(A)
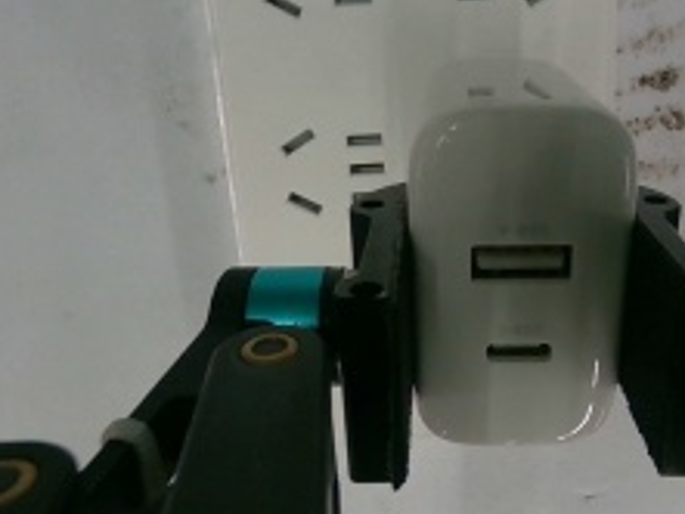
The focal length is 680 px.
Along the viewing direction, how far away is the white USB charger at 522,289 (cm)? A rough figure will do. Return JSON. {"result_cm": 10}
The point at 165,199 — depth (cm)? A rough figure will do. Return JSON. {"result_cm": 18}
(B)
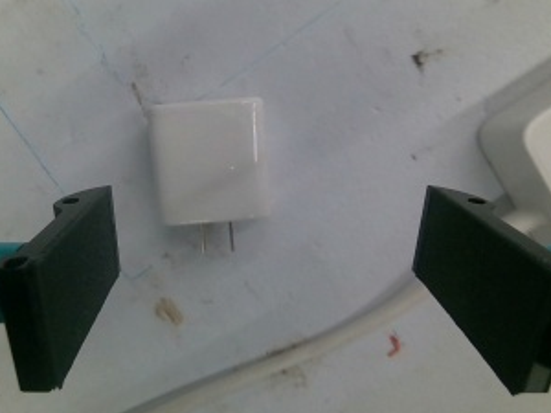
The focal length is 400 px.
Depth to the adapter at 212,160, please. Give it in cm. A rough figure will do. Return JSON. {"result_cm": 16}
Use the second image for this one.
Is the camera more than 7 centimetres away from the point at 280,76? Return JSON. {"result": true}
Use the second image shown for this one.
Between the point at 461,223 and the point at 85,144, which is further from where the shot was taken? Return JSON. {"result": "point at 85,144"}
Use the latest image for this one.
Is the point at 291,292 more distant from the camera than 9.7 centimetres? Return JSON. {"result": true}
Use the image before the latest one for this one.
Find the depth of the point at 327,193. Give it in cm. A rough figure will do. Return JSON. {"result_cm": 15}
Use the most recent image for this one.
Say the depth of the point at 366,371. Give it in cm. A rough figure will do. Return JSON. {"result_cm": 21}
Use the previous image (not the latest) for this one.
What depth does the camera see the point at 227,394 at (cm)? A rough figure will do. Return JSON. {"result_cm": 7}
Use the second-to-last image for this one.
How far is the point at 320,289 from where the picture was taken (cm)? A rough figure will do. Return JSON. {"result_cm": 9}
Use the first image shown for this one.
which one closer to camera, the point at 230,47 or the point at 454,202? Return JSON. {"result": "point at 454,202"}
